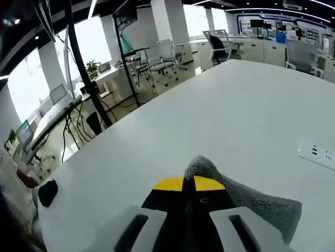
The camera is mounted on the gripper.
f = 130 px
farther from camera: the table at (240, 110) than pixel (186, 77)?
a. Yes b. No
b
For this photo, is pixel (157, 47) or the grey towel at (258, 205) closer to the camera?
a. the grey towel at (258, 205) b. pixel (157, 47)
a
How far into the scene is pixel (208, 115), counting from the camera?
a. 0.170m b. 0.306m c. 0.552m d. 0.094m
b
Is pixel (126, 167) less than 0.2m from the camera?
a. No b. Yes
a
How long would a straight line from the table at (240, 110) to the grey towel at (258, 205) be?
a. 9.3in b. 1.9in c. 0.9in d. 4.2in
a
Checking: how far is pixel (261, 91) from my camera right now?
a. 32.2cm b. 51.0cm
a
